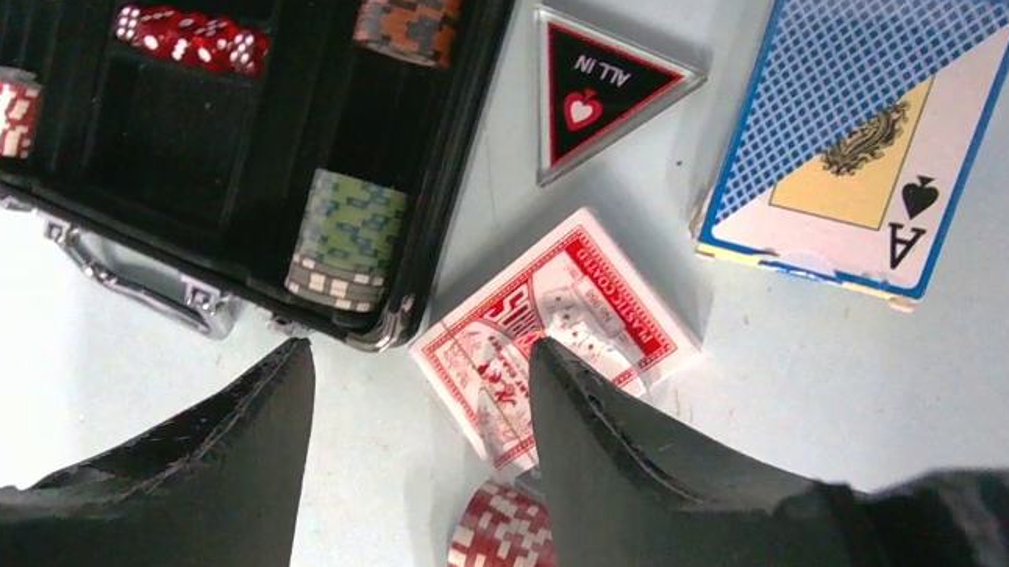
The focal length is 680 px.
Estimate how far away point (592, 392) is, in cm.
10.7
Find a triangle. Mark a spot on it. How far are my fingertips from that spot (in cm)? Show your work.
Where the fingertips would meet: pixel (417, 352), depth ~ 14.9 cm
Triangle: pixel (611, 83), depth ~ 24.8 cm
Ahead = object depth - fingertip depth = 24.8 - 14.9 = 9.9 cm
Right of the fingertips ~ 7.1 cm
Down from the fingertips ~ -8.7 cm
Distance = sqrt(ahead**2 + right**2 + down**2) = sqrt(9.9**2 + 7.1**2 + (-8.7)**2) = 15.0 cm
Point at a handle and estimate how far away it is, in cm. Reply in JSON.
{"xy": [206, 310], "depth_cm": 30.3}
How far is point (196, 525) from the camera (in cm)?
7.5
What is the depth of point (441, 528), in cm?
28.6
